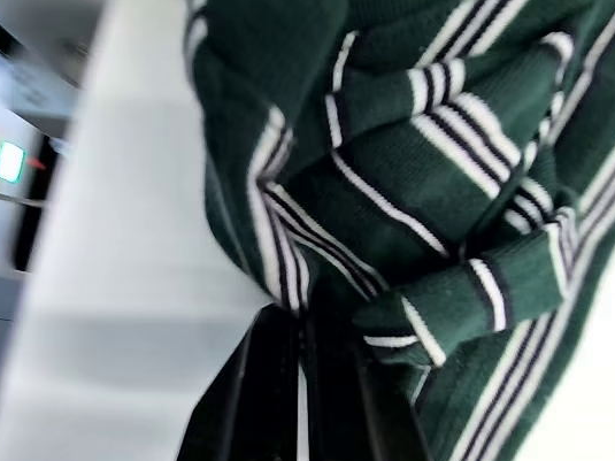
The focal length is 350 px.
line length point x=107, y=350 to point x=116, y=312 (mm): 13
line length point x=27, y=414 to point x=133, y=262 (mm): 67
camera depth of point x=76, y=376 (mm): 115
